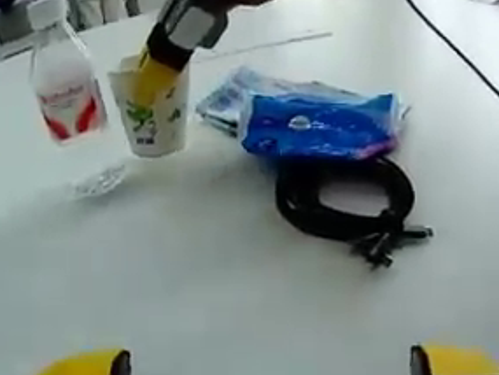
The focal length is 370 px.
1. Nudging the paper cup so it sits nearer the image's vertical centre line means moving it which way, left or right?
right
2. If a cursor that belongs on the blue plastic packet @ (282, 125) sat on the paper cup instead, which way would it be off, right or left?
left
